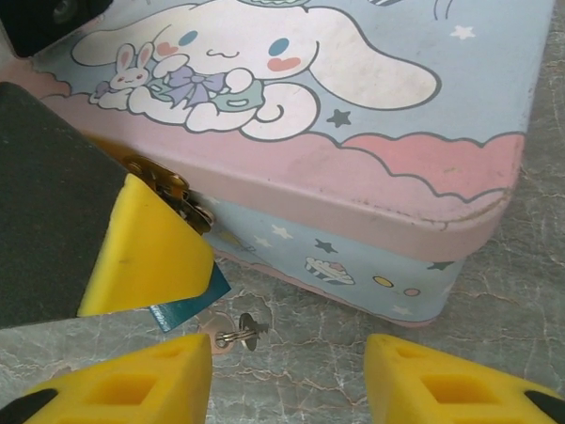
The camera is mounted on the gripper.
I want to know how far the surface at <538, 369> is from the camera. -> 14.9 cm.
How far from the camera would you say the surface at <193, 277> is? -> 11.3 cm.
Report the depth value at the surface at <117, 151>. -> 10.4 cm.
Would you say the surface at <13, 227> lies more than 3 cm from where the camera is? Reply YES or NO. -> YES.
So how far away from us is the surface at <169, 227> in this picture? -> 10.1 cm.
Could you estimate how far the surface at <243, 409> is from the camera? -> 17.0 cm.
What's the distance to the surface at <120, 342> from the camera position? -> 19.5 cm.
